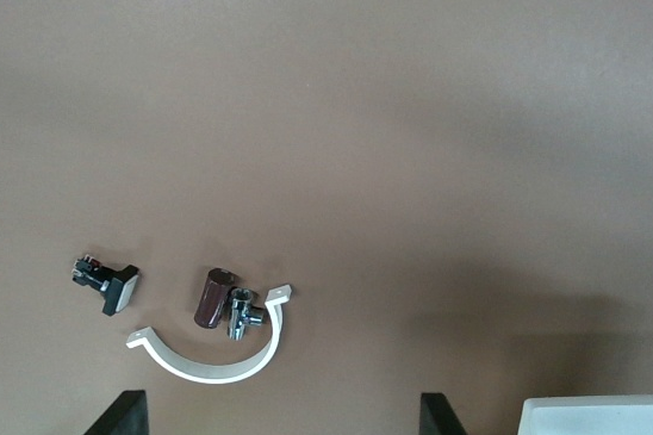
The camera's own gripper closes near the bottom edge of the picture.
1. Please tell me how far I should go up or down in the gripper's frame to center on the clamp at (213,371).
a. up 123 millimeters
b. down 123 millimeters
b
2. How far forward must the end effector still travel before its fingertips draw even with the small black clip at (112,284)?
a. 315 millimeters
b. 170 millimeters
a
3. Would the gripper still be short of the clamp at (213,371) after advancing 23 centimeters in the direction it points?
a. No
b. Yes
b
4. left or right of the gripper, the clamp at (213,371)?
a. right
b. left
b
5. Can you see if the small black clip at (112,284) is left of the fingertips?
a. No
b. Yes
b
